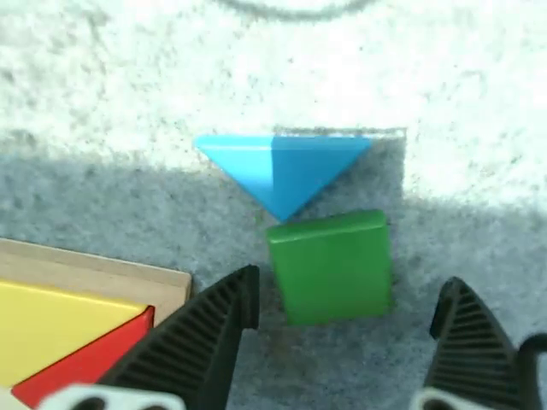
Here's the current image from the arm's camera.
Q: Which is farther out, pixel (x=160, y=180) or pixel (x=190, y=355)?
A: Pixel (x=160, y=180)
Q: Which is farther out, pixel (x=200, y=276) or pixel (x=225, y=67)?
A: Pixel (x=200, y=276)
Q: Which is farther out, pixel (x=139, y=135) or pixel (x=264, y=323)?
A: Pixel (x=264, y=323)
